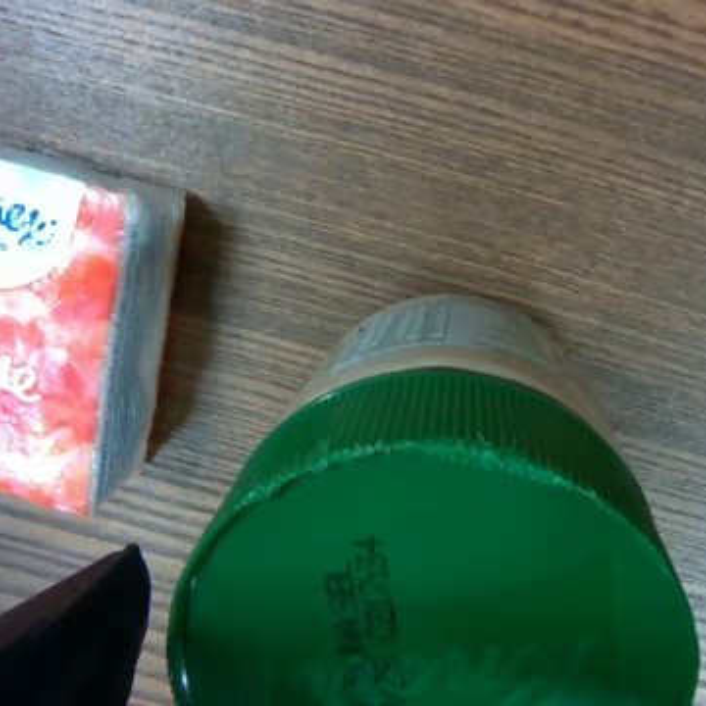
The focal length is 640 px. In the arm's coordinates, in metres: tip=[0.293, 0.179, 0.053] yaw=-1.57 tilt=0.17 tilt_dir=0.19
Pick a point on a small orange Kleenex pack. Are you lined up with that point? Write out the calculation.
Small orange Kleenex pack: at (8, 316)
Spot straight below the gripper: (429, 585)
Offset right in the picture ≈ -0.086 m
Offset up in the picture ≈ 0.032 m
Picture right, in the arm's axes = (cos(yaw), sin(yaw)) = (cos(-1.57), sin(-1.57)) = (0.001, -1.000)
Picture up, in the arm's axes = (-sin(yaw), cos(yaw)) = (1.000, 0.001)
Move = offset right × picture right + offset up × picture up = -0.086 × (0.001, -1.000) + 0.032 × (1.000, 0.001) = (0.032, 0.086) m
Target = tip + move = (0.293, 0.179) + (0.032, 0.086) = (0.325, 0.265) m
Length of the move = √(0.032² + 0.086²) = 0.092 m
Lined up (within 0.02 m)? 0.092 ≥ 0.02, so no
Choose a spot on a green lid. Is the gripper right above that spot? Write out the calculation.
Green lid: at (428, 577)
Spot straight below the gripper: (429, 585)
Offset right in the picture ≈ 0.001 m
Offset up in the picture ≈ 0.014 m
Picture right, in the arm's axes = (cos(yaw), sin(yaw)) = (cos(-1.57), sin(-1.57)) = (0.001, -1.000)
Picture up, in the arm's axes = (-sin(yaw), cos(yaw)) = (1.000, 0.001)
Move = offset right × picture right + offset up × picture up = 0.001 × (0.001, -1.000) + 0.014 × (1.000, 0.001) = (0.014, -0.001) m
Target = tip + move = (0.293, 0.179) + (0.014, -0.001) = (0.307, 0.178) m
Length of the move = √(0.014² + (-0.001)²) = 0.014 m
Lined up (within 0.02 m)? 0.014 < 0.02, so yes
